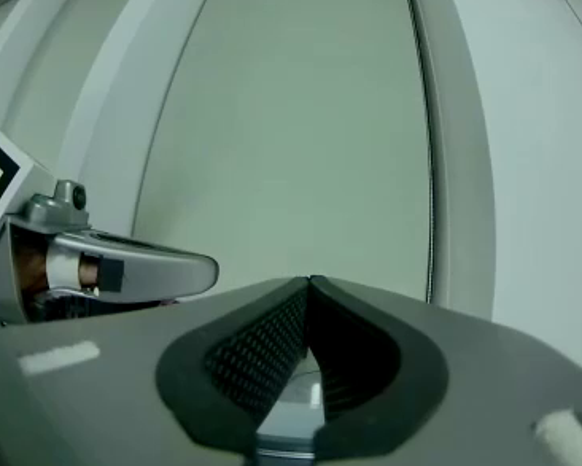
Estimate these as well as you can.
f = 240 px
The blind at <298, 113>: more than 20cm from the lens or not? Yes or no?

Yes

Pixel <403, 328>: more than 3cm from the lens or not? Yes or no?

Yes

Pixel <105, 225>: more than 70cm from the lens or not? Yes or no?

No

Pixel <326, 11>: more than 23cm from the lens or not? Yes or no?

Yes

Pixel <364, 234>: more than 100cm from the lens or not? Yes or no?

No

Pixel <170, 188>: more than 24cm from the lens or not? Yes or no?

Yes

